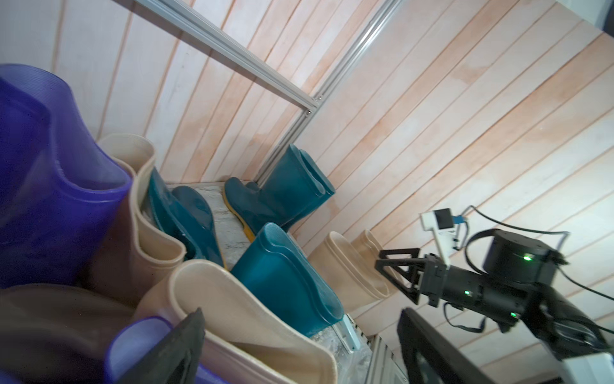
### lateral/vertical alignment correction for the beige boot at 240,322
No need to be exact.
left: 0.05 m / down: 0.08 m

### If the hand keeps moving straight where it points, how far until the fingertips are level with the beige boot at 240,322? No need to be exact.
0.05 m

